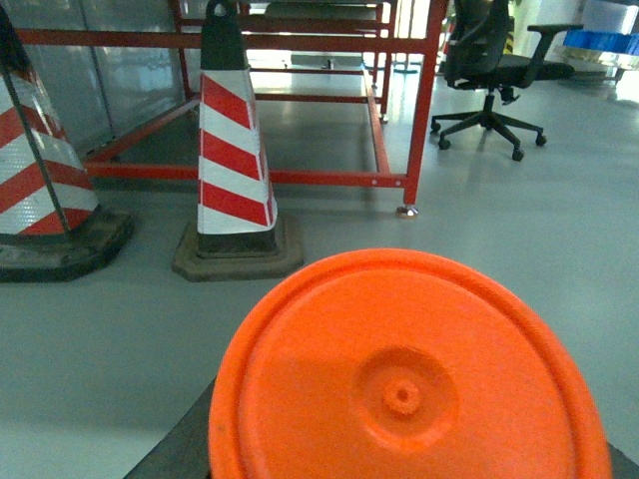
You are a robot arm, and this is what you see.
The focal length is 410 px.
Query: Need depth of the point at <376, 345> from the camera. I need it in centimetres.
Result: 7.3 cm.
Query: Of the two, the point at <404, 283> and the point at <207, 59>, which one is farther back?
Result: The more distant is the point at <207, 59>.
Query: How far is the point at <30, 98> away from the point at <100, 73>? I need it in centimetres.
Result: Best guess: 88.0 cm.
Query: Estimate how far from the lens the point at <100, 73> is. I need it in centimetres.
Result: The point at <100, 73> sits about 174.3 cm away.
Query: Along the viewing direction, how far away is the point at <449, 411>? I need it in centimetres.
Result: It's roughly 7.0 cm from the lens.
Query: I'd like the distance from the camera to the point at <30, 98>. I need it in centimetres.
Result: Around 99.5 cm.
